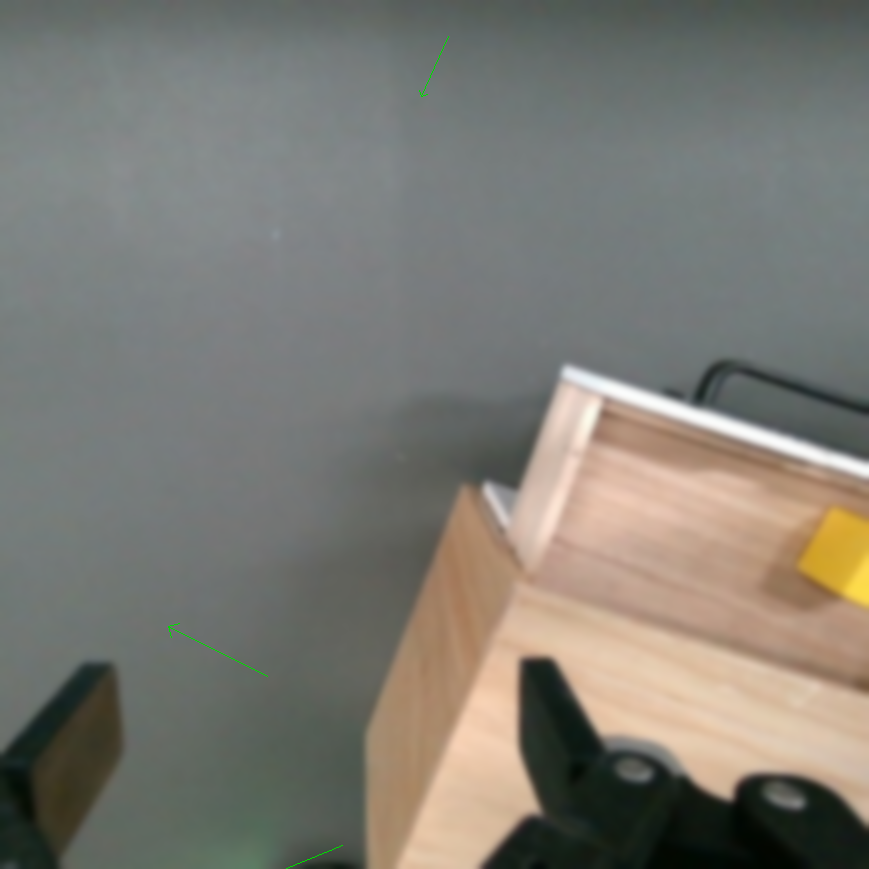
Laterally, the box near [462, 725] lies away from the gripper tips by 6.6cm to the right.
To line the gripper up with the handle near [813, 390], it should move 28.2cm to the right and 7.1cm up.
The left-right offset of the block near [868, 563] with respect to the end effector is 31.5cm to the right.
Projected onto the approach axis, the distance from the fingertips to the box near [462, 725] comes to 23.1cm.
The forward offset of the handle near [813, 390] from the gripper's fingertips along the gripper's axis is 26.6cm.
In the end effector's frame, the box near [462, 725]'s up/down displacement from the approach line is 12.2cm down.
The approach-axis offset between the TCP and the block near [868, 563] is 25.6cm.
